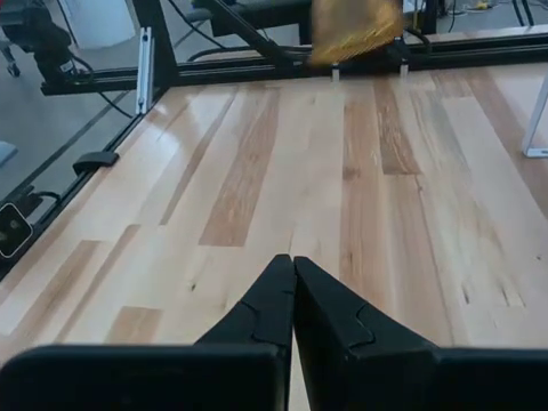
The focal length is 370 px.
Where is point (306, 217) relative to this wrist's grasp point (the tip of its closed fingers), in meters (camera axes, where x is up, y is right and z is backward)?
(0.007, 0.026, -0.256)

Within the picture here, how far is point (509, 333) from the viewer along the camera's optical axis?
0.833ft

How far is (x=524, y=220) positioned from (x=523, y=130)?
163 millimetres

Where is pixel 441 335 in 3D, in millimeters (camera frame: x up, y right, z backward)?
(-89, 114, -258)

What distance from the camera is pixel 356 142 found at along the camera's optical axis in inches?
18.17

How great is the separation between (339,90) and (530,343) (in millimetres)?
439

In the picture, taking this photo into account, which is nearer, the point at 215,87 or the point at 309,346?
the point at 309,346

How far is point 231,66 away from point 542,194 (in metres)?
0.538

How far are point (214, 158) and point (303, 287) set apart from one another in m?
0.407

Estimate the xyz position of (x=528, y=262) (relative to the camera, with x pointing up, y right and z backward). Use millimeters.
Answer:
(-44, 199, -297)

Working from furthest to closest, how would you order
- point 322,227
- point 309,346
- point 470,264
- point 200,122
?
point 200,122 → point 322,227 → point 470,264 → point 309,346

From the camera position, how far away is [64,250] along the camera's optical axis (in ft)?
1.205

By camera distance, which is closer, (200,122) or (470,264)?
(470,264)

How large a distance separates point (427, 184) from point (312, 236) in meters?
0.137

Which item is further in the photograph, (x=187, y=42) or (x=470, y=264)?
(x=187, y=42)

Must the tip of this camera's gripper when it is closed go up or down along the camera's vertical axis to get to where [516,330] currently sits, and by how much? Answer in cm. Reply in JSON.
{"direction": "down", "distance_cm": 6.6}

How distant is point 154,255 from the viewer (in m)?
0.349

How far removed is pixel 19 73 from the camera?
3.464 meters

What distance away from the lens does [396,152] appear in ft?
1.430

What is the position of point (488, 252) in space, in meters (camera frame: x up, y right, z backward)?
(-0.039, 0.174, -0.308)

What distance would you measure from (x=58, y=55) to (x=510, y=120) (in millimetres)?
769

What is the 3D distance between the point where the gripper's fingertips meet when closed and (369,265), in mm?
218

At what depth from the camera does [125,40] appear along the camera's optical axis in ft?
12.310

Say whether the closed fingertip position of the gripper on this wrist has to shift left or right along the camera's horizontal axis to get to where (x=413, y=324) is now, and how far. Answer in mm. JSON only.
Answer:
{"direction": "right", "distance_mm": 93}

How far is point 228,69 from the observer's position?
669mm

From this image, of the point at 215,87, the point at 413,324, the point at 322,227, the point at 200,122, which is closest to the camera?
the point at 413,324

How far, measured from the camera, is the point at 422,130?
465mm
